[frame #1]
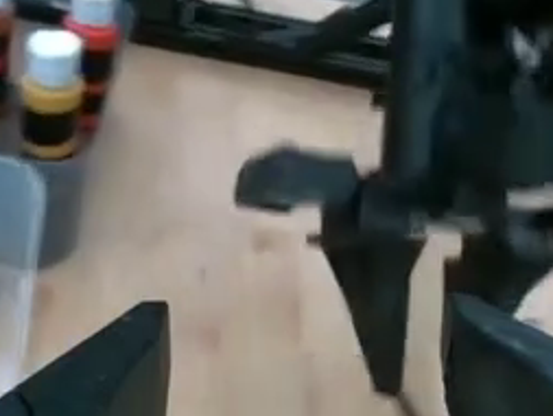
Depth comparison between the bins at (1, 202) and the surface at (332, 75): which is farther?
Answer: The surface at (332, 75)
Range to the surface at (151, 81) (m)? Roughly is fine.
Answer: 0.57 metres
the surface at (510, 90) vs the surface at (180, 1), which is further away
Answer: The surface at (180, 1)
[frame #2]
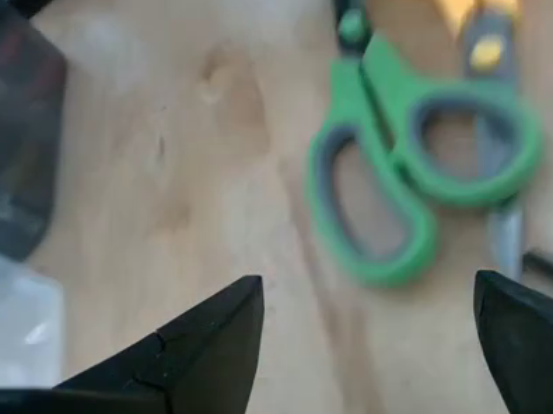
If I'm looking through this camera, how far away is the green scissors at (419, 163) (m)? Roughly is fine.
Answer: 0.15 metres
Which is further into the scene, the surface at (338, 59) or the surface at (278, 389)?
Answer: The surface at (338, 59)
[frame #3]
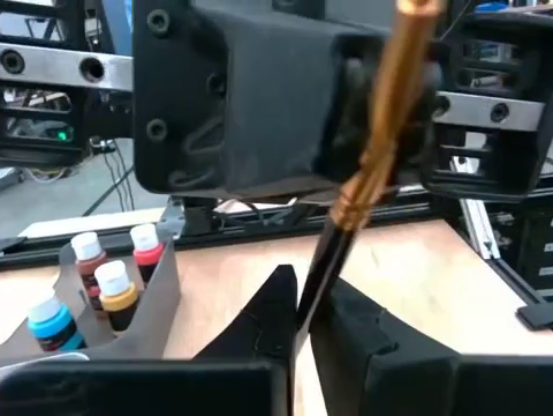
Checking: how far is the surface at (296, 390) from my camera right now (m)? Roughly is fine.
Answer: 0.32 metres
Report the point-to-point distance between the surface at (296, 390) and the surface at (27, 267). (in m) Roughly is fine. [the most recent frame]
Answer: 0.49 metres
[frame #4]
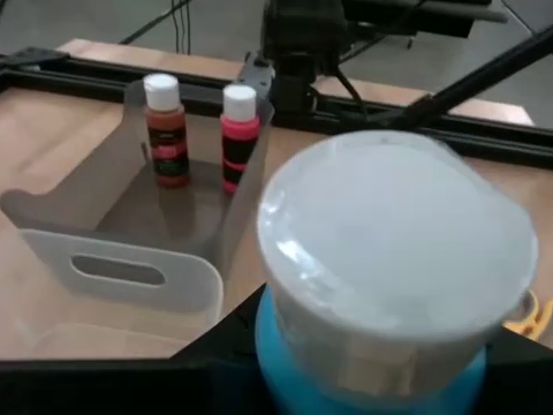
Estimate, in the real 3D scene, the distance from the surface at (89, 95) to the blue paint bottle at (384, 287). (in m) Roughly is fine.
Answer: 0.54 metres
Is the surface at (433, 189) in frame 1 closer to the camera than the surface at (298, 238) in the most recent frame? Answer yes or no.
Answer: No
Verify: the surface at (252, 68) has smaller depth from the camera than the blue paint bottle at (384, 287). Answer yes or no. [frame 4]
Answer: No
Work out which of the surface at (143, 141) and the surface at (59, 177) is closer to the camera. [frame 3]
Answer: The surface at (143, 141)
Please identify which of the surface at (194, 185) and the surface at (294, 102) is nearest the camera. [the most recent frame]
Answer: The surface at (194, 185)
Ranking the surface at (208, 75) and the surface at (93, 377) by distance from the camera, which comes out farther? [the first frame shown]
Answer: The surface at (208, 75)
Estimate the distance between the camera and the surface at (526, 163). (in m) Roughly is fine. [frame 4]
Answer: 0.44 metres
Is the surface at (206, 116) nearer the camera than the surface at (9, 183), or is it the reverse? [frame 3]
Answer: The surface at (206, 116)
